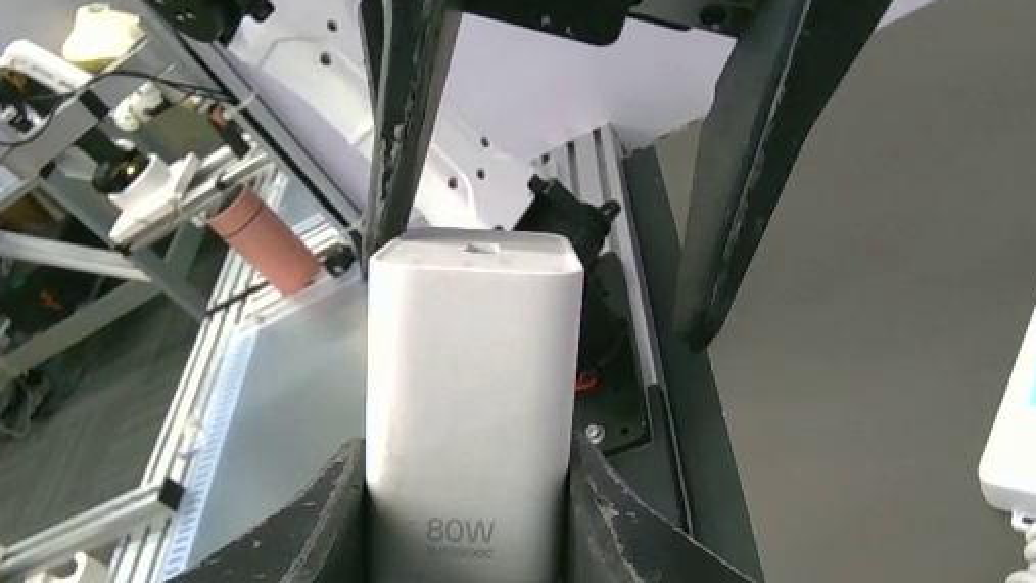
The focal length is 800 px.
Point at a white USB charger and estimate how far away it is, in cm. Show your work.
Location: (475, 311)
Opposite edges: (367, 420), (569, 432)
Size in pixels = sqrt((569 - 367)**2 + (432 - 420)**2) = 202 px
Actual size ~ 3.0 cm
Distance from the camera = focal length * actual size / size in pixels = 800 * 3.0 / 202 = 11.9 cm
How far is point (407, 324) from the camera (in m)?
0.113
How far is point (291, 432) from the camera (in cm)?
77.7
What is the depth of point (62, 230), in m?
3.132
